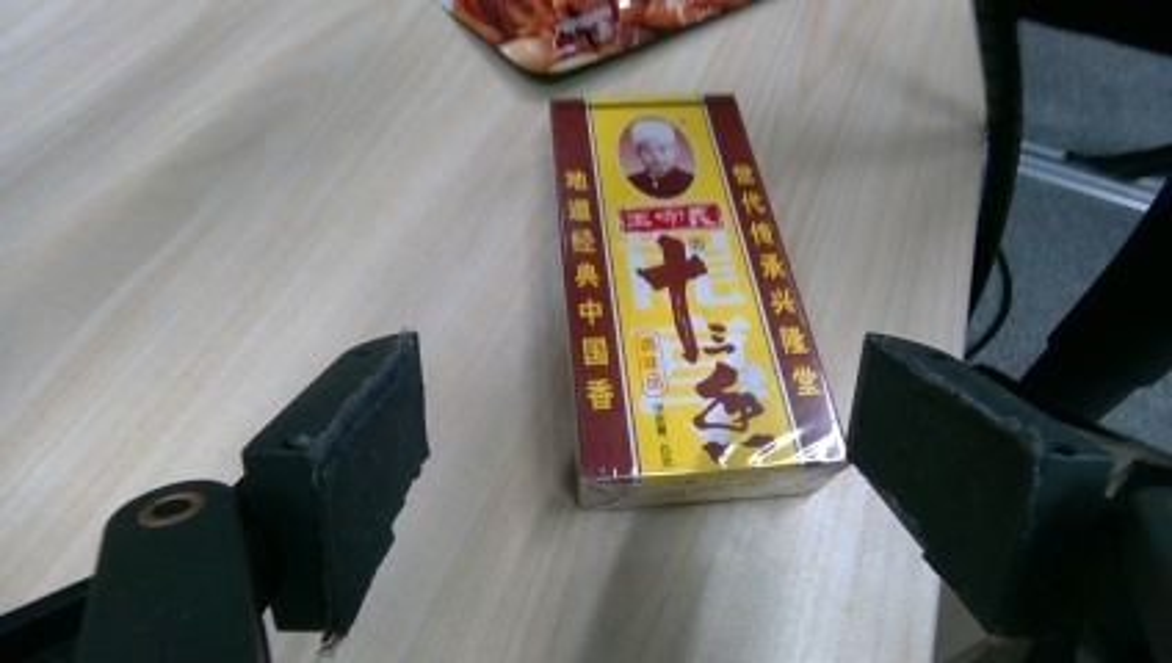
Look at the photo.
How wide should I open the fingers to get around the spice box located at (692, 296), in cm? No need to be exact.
6
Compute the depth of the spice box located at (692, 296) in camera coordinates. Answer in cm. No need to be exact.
15
